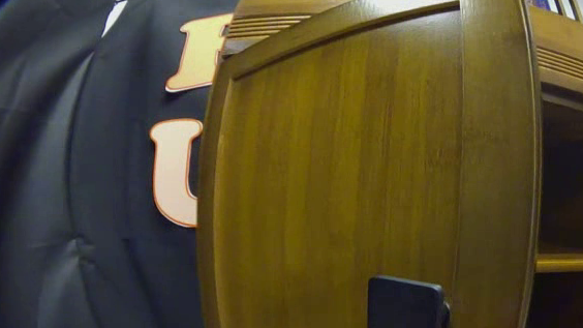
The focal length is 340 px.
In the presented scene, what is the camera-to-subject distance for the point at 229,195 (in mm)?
292

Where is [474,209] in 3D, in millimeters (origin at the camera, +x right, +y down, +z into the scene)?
(80, 20, 128)

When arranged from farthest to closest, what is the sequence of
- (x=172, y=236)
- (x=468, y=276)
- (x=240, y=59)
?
(x=172, y=236), (x=240, y=59), (x=468, y=276)

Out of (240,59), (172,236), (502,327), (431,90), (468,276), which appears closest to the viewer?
(502,327)

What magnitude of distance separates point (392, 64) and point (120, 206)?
92.5 cm

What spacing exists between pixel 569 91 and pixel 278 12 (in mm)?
339

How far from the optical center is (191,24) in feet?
3.18

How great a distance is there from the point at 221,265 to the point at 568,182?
1.878ft

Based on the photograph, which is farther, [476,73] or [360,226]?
[360,226]

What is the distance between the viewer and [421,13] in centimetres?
17.4

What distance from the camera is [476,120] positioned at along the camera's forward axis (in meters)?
0.14

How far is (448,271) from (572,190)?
0.50 m

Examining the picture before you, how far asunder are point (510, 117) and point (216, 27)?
3.318 feet

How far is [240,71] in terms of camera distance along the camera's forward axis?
1.006 feet

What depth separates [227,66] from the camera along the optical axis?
0.33m

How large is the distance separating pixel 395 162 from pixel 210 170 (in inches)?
7.62

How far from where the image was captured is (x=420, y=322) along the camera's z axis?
102 mm

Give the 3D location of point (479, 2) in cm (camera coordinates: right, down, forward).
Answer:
(8.6, -10.6, 13.9)

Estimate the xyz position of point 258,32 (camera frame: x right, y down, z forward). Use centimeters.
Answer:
(-4.5, -16.3, 33.7)

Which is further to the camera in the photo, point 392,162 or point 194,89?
point 194,89

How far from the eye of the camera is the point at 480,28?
0.14 metres

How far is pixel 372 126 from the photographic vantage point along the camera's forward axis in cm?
18.8

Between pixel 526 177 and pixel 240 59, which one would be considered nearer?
pixel 526 177
